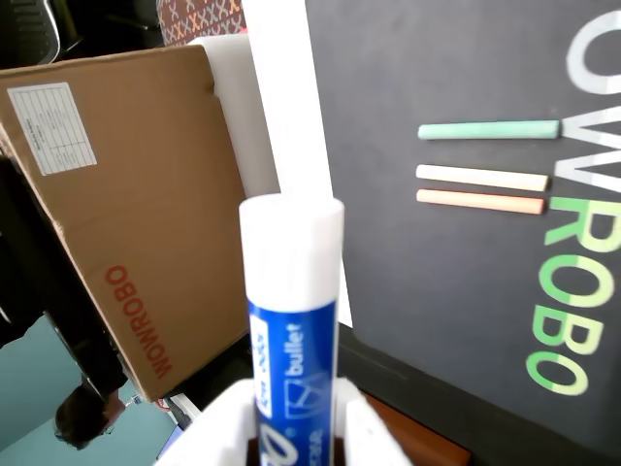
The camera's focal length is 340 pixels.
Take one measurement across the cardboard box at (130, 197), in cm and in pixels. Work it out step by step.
Actual size ≈ 38.6 cm
Endpoints: (93, 59), (180, 380)
Size in the image = √((180 − 93)² + (380 − 59)²) = 333 px
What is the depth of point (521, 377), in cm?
27.4
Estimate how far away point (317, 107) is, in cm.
29.6
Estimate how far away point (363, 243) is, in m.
0.329
